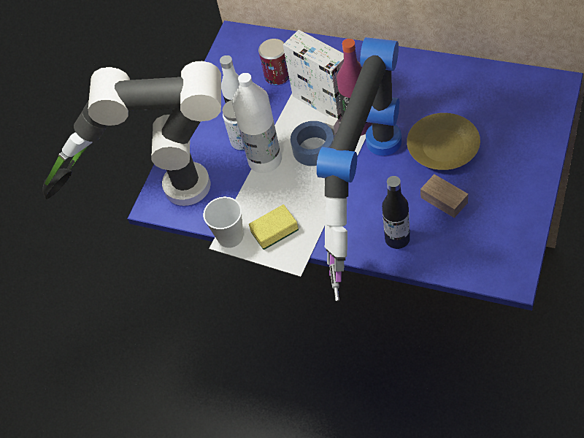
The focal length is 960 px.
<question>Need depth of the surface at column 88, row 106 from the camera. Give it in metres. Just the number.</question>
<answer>2.19</answer>
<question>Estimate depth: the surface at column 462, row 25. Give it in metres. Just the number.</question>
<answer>2.51</answer>
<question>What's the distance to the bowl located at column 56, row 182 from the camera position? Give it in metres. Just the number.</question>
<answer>2.44</answer>
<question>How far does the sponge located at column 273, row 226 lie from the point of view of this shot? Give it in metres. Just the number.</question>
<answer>2.31</answer>
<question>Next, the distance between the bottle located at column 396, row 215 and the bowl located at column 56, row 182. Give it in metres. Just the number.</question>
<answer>0.88</answer>
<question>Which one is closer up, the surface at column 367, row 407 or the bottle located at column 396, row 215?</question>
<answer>bottle located at column 396, row 215</answer>
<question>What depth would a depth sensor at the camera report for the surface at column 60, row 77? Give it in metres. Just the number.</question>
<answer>3.96</answer>
